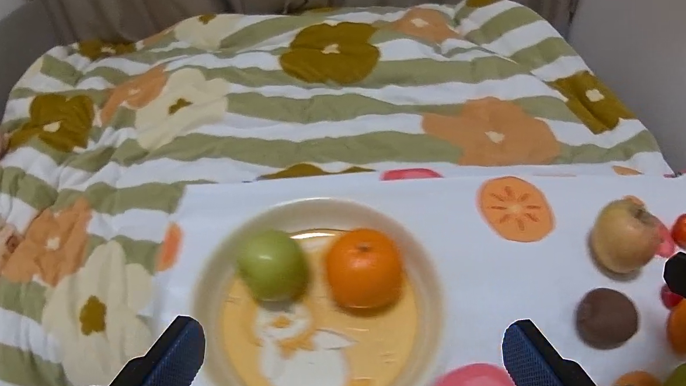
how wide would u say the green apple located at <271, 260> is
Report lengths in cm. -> 5.3 centimeters
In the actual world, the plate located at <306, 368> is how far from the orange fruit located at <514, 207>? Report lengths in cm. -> 24.9 centimeters
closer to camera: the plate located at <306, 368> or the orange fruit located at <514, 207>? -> the plate
